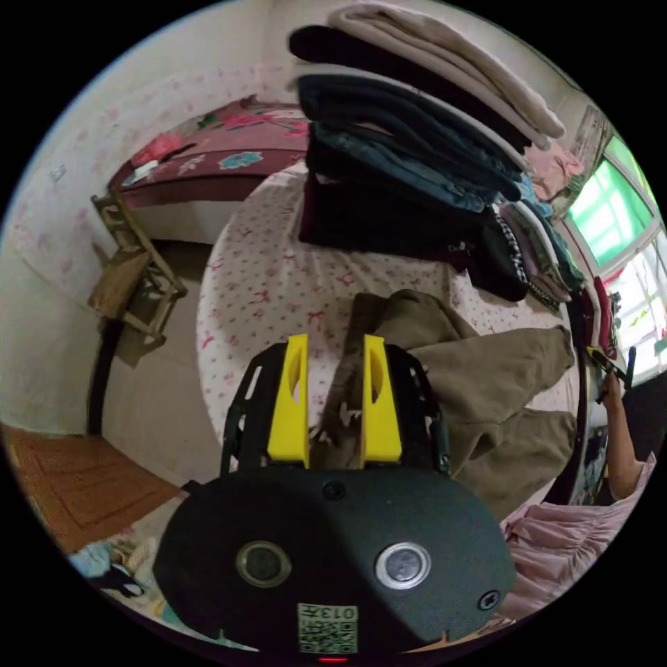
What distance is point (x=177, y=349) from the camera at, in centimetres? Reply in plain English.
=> In camera coordinates, point (x=177, y=349) has a depth of 118.9 centimetres.
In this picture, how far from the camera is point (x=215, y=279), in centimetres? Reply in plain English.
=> The distance from the camera to point (x=215, y=279) is 35.1 centimetres.
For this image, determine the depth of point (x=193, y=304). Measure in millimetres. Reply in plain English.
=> Point (x=193, y=304) is at a depth of 1305 millimetres.
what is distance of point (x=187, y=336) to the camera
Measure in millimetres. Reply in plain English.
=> In this image, the depth of point (x=187, y=336) is roughly 1231 millimetres.
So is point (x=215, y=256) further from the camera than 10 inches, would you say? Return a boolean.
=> true
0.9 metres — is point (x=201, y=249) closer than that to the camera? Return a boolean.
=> false
